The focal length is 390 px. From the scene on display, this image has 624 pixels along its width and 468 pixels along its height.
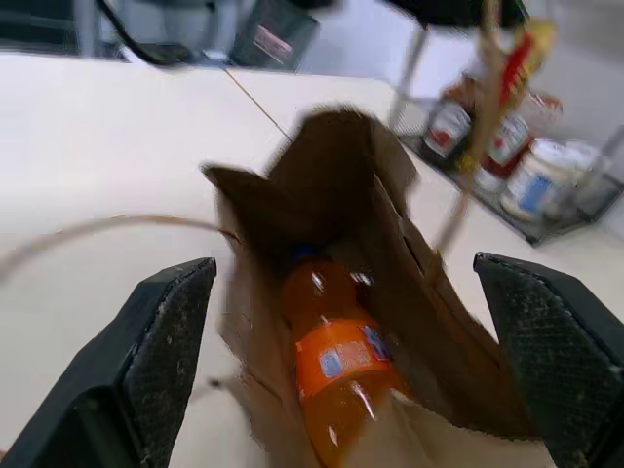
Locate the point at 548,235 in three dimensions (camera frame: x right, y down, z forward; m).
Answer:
(0.318, 0.004, 0.502)

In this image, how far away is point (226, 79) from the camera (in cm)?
62.3

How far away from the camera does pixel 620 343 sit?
61 mm

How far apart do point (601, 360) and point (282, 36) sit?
1105 mm

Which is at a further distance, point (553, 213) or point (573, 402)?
point (553, 213)

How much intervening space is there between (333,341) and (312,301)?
1.41 inches

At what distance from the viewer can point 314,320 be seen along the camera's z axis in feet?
0.77

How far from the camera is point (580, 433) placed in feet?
0.22

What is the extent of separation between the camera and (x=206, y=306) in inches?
3.83

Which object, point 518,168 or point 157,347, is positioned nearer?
point 157,347

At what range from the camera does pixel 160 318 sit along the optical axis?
69 mm

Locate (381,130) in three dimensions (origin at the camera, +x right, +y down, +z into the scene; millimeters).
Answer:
(38, -52, 195)

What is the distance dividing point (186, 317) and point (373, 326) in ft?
0.55

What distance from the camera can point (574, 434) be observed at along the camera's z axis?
0.07 metres

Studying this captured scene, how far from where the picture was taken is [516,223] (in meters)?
0.51

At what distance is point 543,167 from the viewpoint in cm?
49.4

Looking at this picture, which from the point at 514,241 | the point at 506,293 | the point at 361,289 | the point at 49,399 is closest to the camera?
the point at 49,399

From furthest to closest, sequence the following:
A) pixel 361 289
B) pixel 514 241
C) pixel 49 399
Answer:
1. pixel 514 241
2. pixel 361 289
3. pixel 49 399

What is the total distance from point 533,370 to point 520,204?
511 millimetres

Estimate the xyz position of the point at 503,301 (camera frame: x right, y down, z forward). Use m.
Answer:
(0.047, 0.016, 0.090)

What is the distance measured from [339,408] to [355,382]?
0.047 feet

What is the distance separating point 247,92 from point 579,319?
1.979 ft

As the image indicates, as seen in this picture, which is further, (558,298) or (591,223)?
(591,223)
